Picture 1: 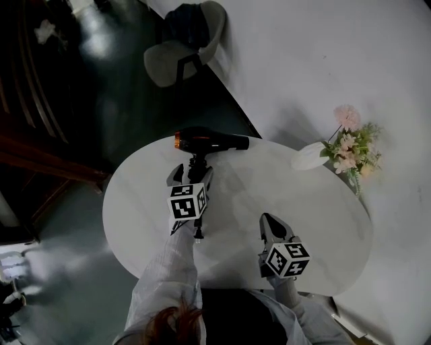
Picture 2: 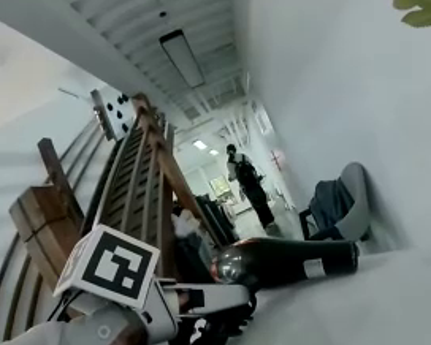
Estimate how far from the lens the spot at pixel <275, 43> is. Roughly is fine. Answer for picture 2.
About 155 cm from the camera.
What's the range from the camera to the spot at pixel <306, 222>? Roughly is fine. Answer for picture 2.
Its depth is about 129 cm.
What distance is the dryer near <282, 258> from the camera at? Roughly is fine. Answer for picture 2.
The dryer near <282, 258> sits about 30 cm away.
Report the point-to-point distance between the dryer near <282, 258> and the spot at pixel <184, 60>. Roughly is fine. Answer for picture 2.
Around 259 cm.
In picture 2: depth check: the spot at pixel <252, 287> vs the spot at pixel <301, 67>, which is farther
My answer is the spot at pixel <301, 67>.
